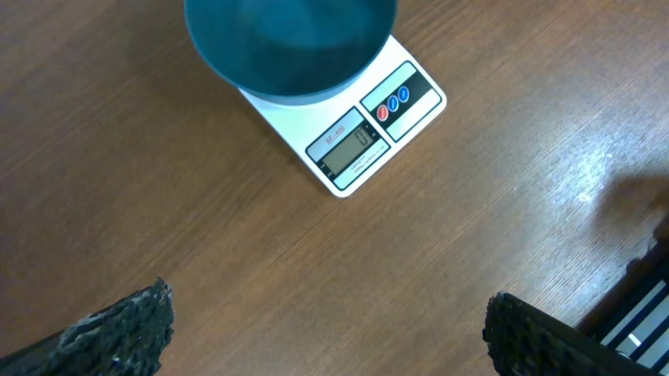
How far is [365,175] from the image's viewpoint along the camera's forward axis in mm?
337

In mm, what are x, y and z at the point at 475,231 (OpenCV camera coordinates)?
(142, 44, 344)

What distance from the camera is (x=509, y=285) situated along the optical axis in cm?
33.7

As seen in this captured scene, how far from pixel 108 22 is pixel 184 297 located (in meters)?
0.313

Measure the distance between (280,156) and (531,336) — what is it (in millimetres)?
301

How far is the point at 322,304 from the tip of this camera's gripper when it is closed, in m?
0.254

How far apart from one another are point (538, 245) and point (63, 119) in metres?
0.516

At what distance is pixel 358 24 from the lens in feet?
1.053

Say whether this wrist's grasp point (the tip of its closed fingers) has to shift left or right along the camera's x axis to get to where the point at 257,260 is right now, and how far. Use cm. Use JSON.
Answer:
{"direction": "left", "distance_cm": 7.7}

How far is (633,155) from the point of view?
35.3 centimetres

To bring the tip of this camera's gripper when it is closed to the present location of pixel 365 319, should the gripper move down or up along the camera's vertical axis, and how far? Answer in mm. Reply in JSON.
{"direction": "down", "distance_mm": 95}

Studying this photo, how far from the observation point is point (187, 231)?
13.59 inches

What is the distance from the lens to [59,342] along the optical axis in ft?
0.205

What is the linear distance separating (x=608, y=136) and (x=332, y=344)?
35.9cm

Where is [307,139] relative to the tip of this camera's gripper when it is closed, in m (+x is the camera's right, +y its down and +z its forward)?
(-0.026, -0.082, 0.238)

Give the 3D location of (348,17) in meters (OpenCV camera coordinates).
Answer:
(0.013, -0.164, 0.324)

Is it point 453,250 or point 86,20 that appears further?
point 86,20

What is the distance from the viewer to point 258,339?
33.2cm

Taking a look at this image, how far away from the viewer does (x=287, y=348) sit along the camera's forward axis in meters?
0.331

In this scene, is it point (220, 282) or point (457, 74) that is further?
point (457, 74)

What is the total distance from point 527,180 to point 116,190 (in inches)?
16.81

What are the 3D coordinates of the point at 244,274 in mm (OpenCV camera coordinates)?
(-91, 86, 340)

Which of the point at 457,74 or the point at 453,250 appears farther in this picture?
the point at 457,74

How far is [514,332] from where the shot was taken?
0.086m

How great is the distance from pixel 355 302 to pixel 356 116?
18.4cm
